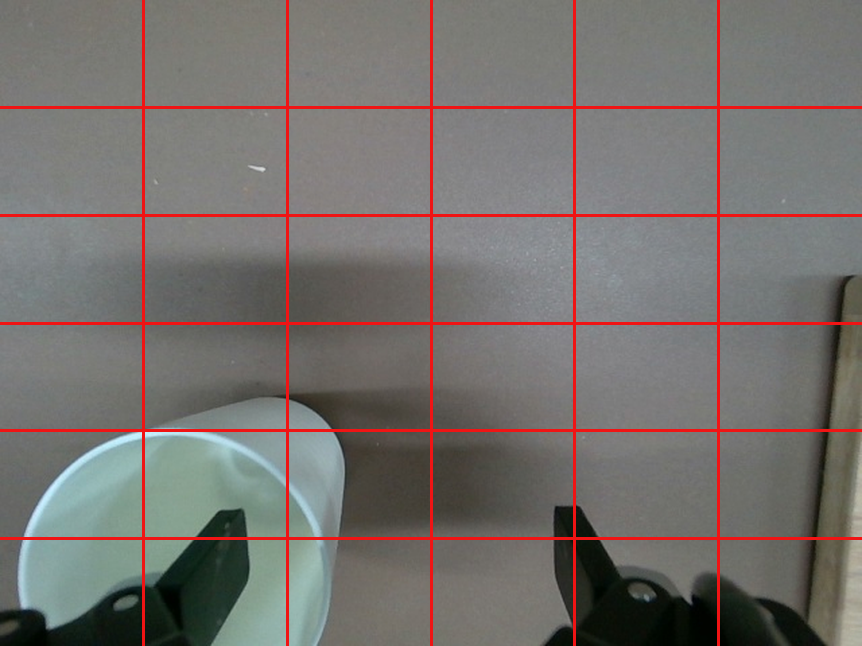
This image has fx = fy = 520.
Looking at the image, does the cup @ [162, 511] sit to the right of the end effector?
No
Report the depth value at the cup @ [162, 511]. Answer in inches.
6.9 inches
